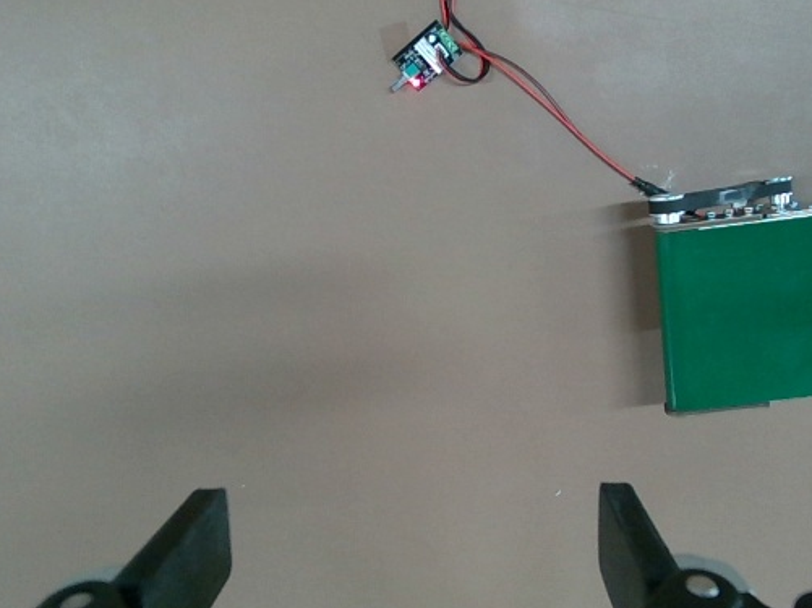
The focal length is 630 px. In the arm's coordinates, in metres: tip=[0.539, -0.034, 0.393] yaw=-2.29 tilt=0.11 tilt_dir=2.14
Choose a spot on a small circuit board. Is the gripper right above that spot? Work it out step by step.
Small circuit board: pixel (431, 49)
Spot straight below the gripper: (460, 244)
Error right in the picture ≈ -0.020 m
Error up in the picture ≈ 0.164 m
Picture right, in the arm's axes = (cos(yaw), sin(yaw)) = (cos(-2.29), sin(-2.29)) = (-0.659, -0.752)
Picture up, in the arm's axes = (-sin(yaw), cos(yaw)) = (0.752, -0.659)
Move = error right × picture right + error up × picture up = -0.020 × (-0.659, -0.752) + 0.164 × (0.752, -0.659) = (0.137, -0.093) m
Goal = tip + move = (0.539, -0.034) + (0.137, -0.093) = (0.676, -0.127) m
Distance to move = √(0.137² + (-0.093)²) = 0.166 m
Lined up (within 0.02 m)? 0.166 ≥ 0.02, so no
